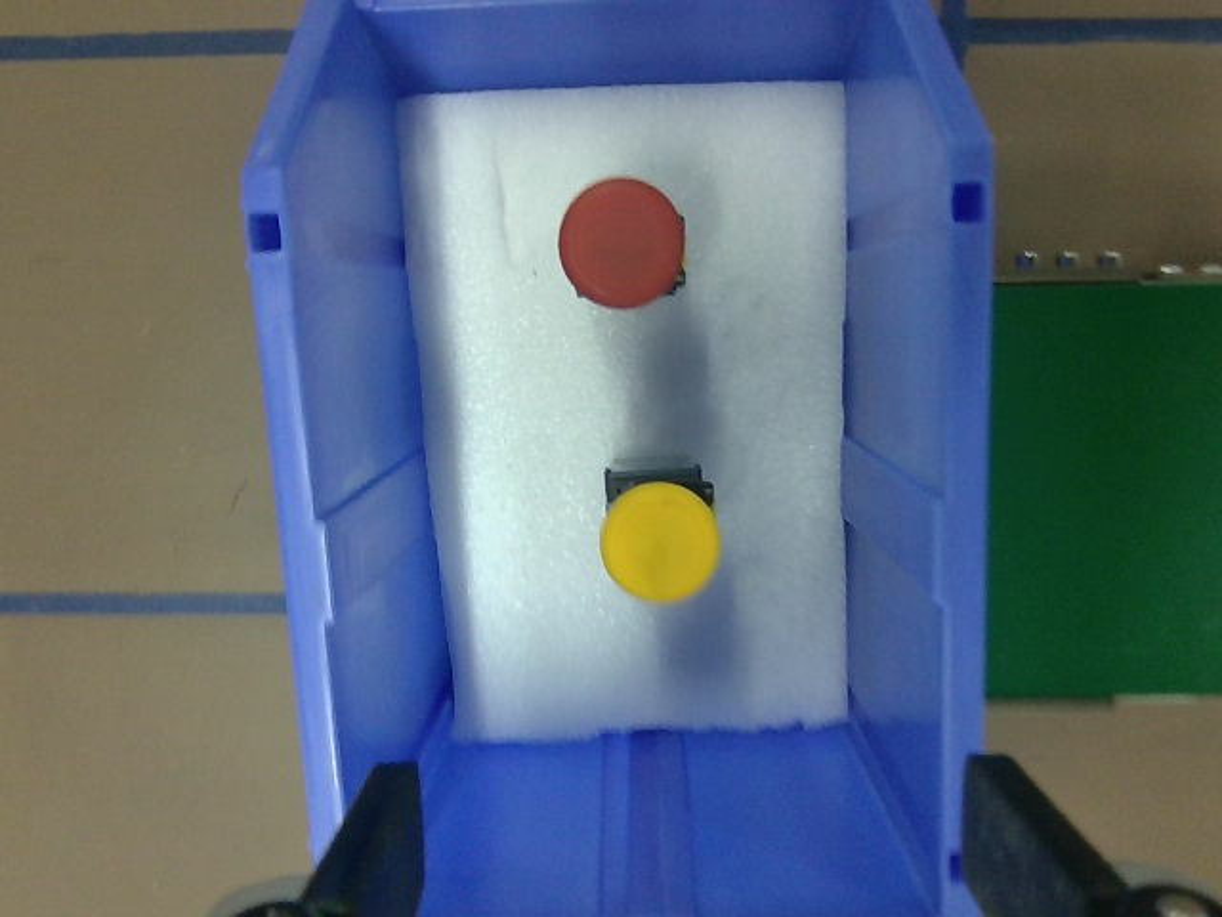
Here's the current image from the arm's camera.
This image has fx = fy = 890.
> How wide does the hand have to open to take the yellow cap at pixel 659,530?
3.7 cm
